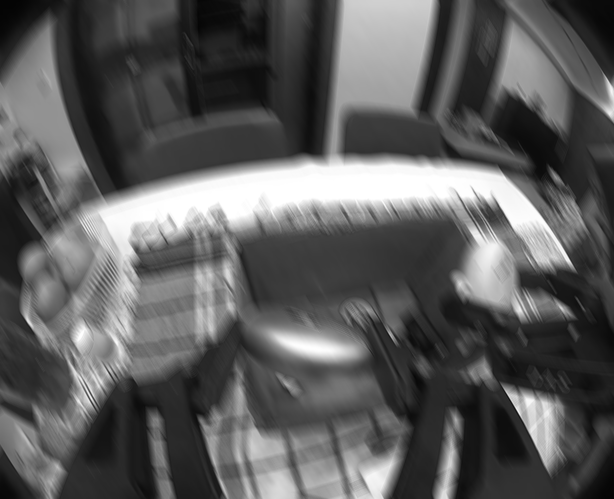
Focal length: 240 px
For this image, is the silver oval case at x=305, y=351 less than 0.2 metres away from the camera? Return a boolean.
true

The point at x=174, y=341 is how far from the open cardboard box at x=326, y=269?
~0.222 metres

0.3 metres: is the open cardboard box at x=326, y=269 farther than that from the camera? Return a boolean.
false

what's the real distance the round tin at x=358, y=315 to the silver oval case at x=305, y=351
I'd say 0.207 metres.

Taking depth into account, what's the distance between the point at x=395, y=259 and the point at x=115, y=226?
Estimated: 0.539 metres.

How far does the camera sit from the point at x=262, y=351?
0.090 metres or so.

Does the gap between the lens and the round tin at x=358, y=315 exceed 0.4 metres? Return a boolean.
false

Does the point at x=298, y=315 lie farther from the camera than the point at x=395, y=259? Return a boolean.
false

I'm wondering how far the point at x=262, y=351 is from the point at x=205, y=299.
Roughly 0.251 metres.

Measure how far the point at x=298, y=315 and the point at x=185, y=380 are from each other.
It's about 0.053 metres.

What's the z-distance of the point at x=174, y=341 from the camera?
It's 0.269 metres away.

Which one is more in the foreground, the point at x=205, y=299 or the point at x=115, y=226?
Pretty sure it's the point at x=205, y=299.

